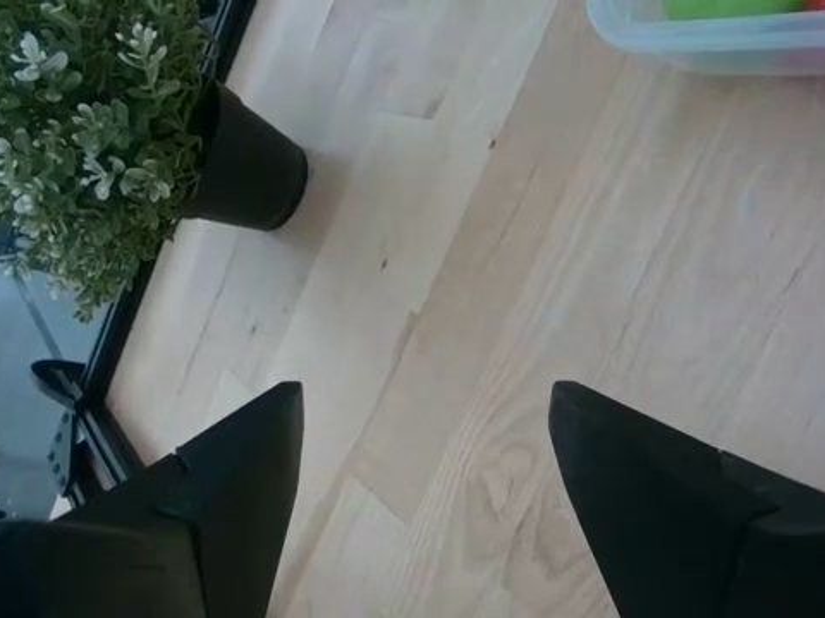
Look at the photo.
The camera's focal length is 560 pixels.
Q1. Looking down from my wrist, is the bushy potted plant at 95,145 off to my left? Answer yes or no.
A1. yes

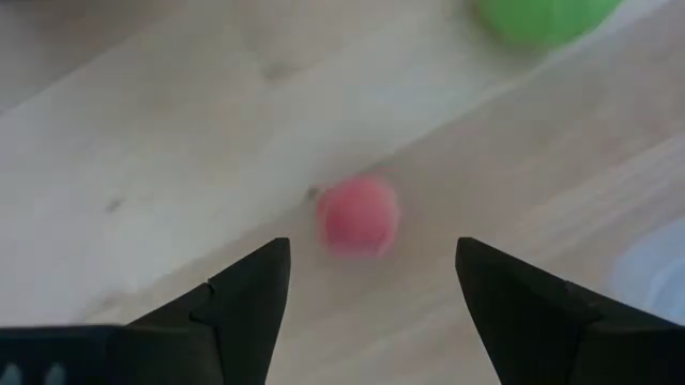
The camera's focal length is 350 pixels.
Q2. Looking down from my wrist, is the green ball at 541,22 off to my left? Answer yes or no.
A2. no

